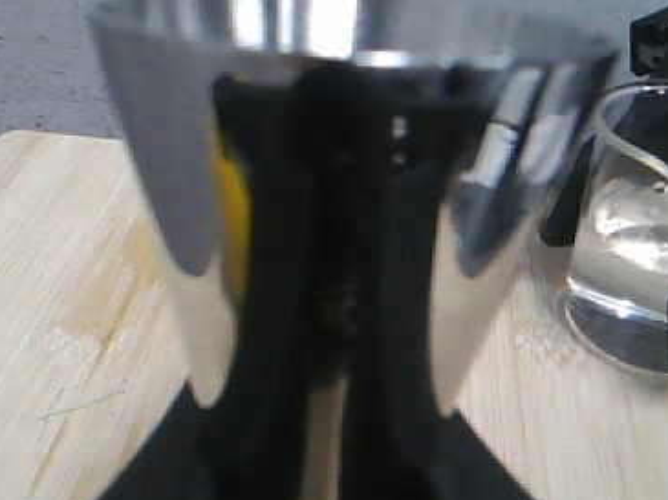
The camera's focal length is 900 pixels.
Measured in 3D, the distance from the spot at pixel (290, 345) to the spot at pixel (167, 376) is 0.157 m.
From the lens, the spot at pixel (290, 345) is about 0.072 m away.
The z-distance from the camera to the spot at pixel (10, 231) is 0.268 m.
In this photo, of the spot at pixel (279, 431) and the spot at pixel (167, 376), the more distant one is the spot at pixel (167, 376).
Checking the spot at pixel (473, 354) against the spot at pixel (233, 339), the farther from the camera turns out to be the spot at pixel (473, 354).
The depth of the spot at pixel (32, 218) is 0.274 m.
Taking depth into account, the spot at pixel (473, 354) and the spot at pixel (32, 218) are 0.140 m apart.
